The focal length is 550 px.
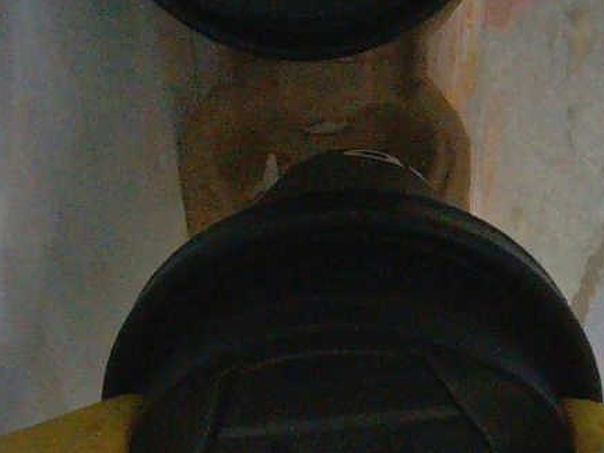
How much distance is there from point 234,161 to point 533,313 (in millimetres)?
141

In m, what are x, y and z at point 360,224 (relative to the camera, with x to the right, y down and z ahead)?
(0.009, 0.000, 0.079)

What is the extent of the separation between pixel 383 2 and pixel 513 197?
86mm

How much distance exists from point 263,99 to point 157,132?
38 millimetres

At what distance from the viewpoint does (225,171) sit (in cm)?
20.4

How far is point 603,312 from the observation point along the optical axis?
4.84 inches

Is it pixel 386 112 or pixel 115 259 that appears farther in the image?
pixel 386 112

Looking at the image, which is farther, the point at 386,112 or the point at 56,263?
the point at 386,112

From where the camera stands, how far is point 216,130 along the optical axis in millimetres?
196

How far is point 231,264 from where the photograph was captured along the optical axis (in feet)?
0.270

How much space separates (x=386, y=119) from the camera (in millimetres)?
195

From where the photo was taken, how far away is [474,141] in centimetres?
18.8

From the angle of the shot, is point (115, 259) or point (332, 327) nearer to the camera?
point (332, 327)

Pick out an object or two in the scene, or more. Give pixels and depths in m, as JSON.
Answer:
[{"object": "takeout coffee", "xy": [351, 360], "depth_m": 0.069}]

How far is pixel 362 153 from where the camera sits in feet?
0.522

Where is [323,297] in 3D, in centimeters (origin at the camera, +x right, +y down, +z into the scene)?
(0.3, 0.9, 7.3)

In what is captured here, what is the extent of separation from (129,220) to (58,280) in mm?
39

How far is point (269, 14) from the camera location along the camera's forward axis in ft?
0.350
